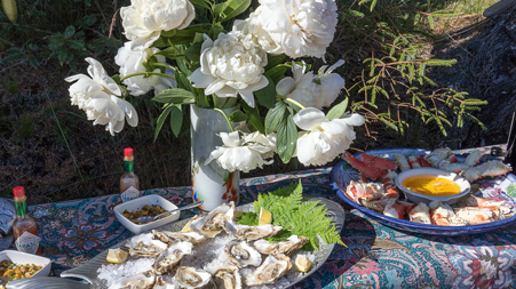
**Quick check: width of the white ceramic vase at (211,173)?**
3.9 inches

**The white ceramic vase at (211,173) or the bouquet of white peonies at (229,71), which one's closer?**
the bouquet of white peonies

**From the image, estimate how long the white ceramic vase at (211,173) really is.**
8.1 inches

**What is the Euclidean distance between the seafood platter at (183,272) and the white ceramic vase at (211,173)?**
11.0 inches

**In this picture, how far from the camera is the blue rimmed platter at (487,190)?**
57.6 inches

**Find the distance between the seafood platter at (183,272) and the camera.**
42.1 inches

